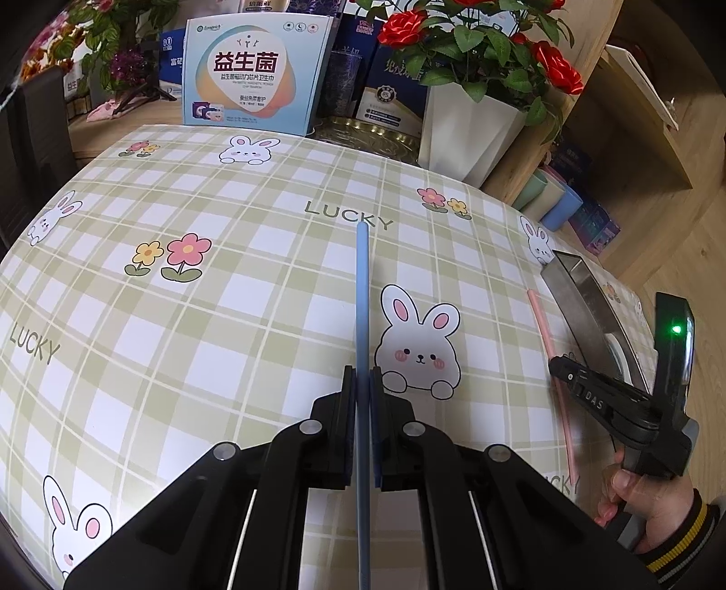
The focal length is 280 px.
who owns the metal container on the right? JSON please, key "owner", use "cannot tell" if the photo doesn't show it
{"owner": "cannot tell"}

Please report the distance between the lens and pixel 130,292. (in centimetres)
16.5 cm

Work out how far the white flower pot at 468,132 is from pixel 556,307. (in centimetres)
27.7 cm

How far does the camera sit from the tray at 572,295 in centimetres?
28.0 cm

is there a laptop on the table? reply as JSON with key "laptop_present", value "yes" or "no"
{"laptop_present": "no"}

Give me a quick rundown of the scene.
A black gripper holds a thin blue stick over a table with a checked cloth printed with bunnies and flowers. On the right, a hand holds another black gripper near a pink stick and a metal container. Product boxes and potted flowers stand along the back.

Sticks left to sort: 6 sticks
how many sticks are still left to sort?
6 sticks left

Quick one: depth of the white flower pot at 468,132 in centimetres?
33.4 cm

